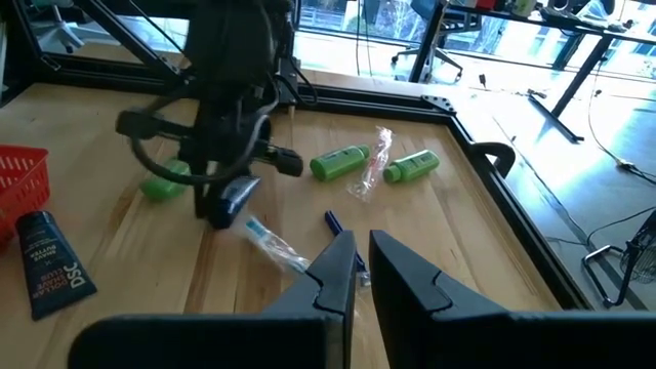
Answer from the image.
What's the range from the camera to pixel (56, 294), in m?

0.287m

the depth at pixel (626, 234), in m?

1.892m

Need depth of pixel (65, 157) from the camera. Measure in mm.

419mm

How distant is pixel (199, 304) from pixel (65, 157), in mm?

286mm

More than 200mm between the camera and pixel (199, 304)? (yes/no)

yes

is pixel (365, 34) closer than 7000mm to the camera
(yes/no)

yes

